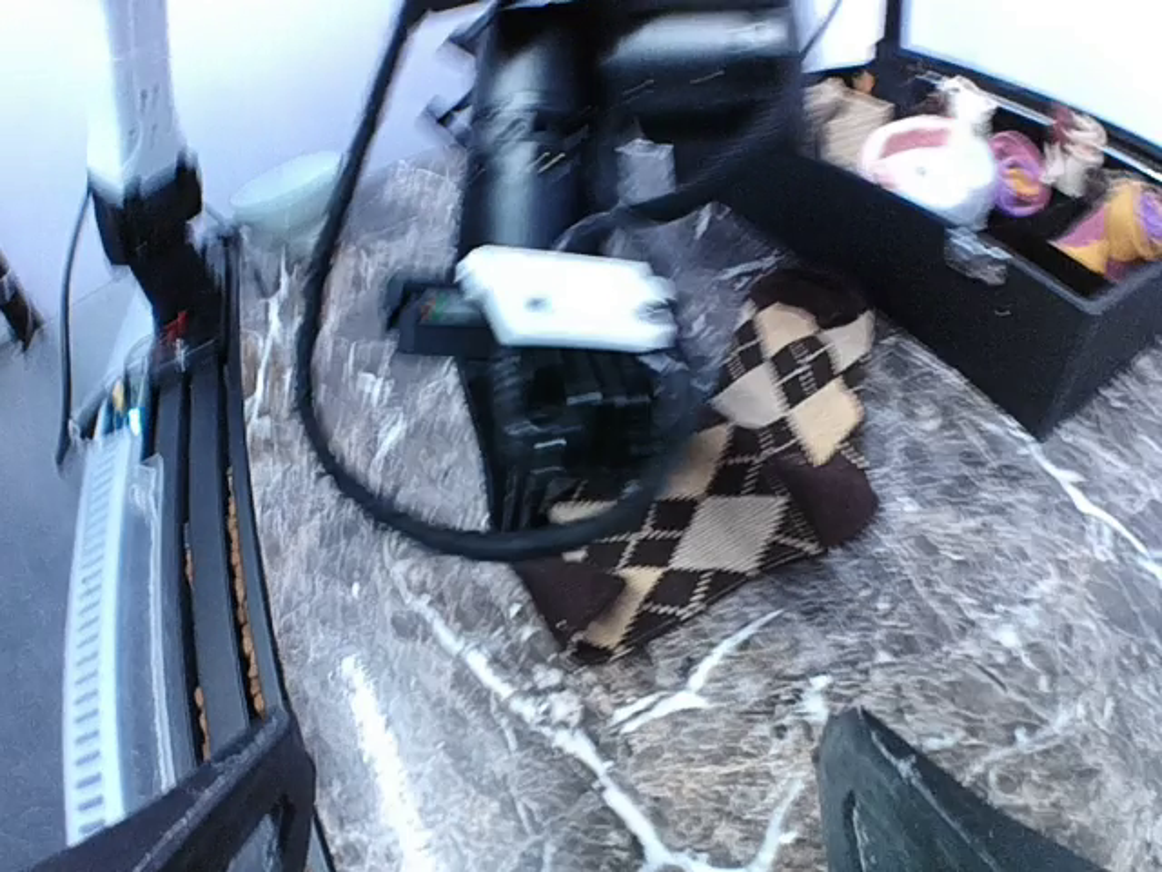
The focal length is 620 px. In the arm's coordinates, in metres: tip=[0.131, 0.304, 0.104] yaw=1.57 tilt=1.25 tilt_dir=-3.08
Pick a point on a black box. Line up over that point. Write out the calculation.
Black box: pixel (1039, 335)
Going straight down, the gripper lands at: (625, 839)
Gap right in the image ≈ 0.199 m
Gap up in the image ≈ 0.153 m
Image right, in the arm's axes = (cos(yaw), sin(yaw)) = (cos(1.57), sin(1.57)) = (0.001, 1.000)
Image up, in the arm's axes = (-sin(yaw), cos(yaw)) = (-1.000, 0.001)
Move = gap right × image right + gap up × image up = 0.199 × (0.001, 1.000) + 0.153 × (-1.000, 0.001) = (-0.153, 0.199) m
Target = tip + move = (0.131, 0.304) + (-0.153, 0.199) = (-0.022, 0.503) m
Distance to move = √((-0.153)² + 0.199²) = 0.251 m
Lined up already (within 0.02 m)? 0.251 ≥ 0.02, so no
